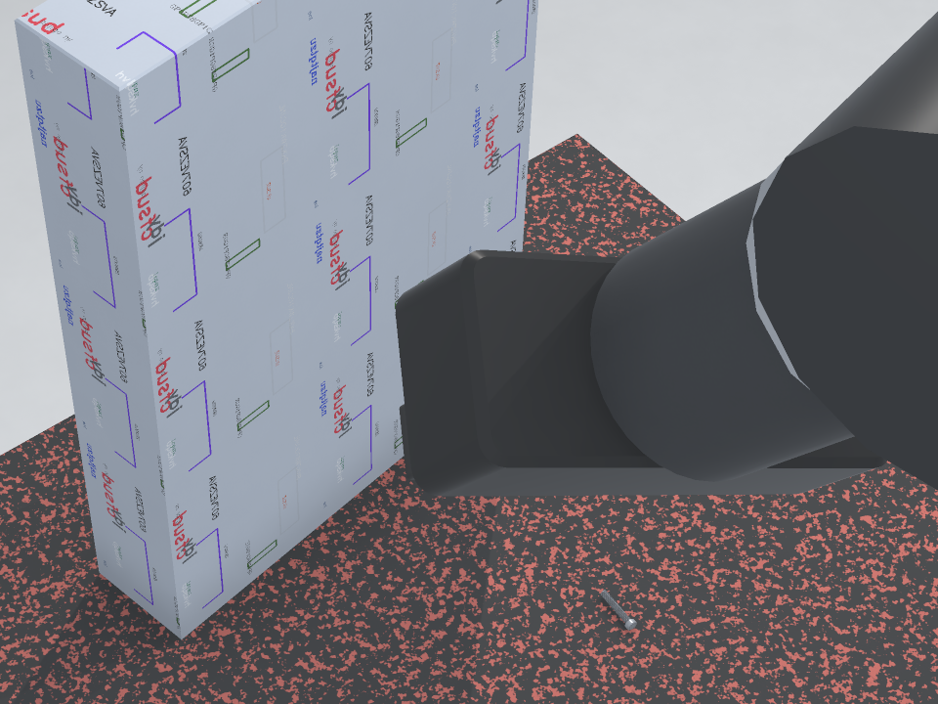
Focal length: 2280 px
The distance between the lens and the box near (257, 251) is 82cm.
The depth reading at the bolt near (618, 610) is 94cm.
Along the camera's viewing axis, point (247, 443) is 88cm out.
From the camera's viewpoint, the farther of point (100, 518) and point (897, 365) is point (100, 518).
